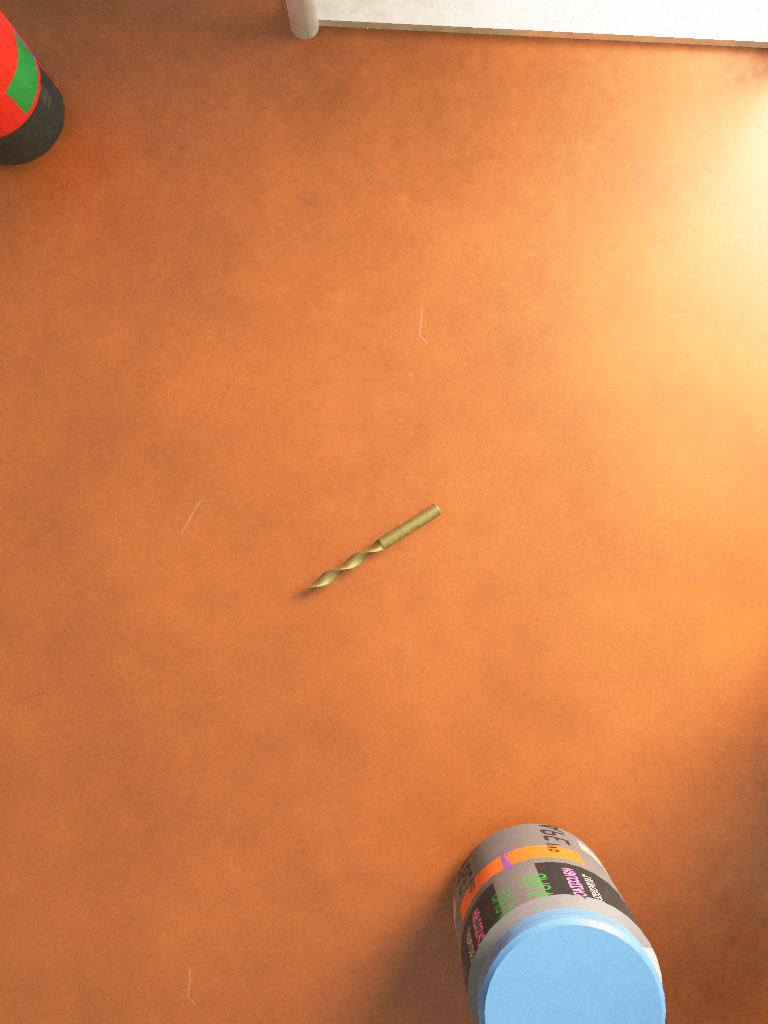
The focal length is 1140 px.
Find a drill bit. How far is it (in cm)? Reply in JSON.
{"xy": [379, 545], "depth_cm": 56.9}
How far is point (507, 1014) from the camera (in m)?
0.445
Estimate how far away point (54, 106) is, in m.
0.552
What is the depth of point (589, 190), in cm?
57.3
